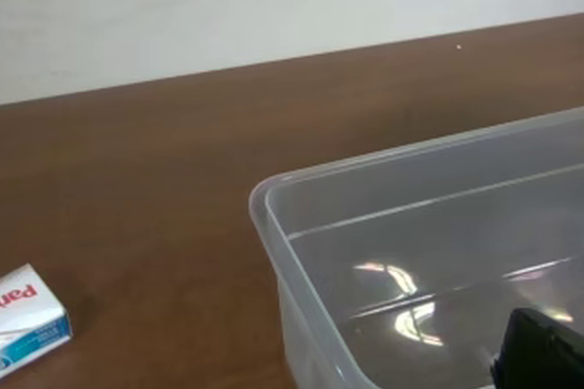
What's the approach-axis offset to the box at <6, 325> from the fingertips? 15.5 cm
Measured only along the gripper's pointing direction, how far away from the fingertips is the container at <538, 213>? 19.2 cm
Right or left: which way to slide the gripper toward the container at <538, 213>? Right
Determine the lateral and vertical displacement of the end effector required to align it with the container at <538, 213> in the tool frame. Right 17.0 cm, down 10.3 cm
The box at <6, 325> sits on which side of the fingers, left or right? Left
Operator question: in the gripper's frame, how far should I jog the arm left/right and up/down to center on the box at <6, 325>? Left 11.0 cm, down 14.6 cm
